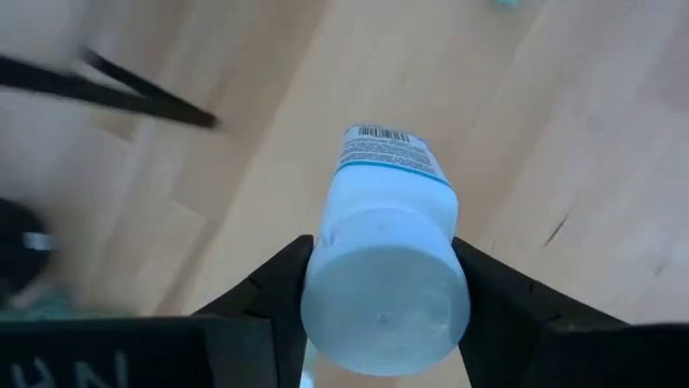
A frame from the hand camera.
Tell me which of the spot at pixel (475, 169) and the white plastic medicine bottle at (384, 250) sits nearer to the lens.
the white plastic medicine bottle at (384, 250)

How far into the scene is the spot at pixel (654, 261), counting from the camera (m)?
around 0.274 m

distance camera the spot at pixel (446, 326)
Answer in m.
around 0.077 m

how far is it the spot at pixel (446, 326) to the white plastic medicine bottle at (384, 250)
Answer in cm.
around 2.2 cm

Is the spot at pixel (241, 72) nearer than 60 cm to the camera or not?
yep

